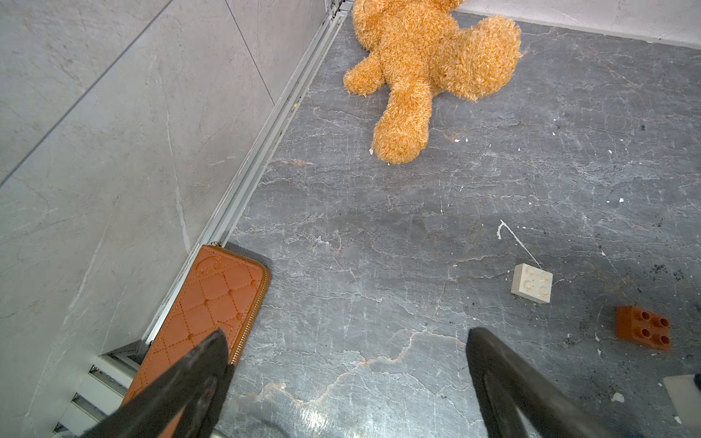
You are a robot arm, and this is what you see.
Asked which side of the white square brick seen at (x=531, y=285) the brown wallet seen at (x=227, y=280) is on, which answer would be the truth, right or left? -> left
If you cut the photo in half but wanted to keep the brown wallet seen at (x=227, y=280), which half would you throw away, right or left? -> right
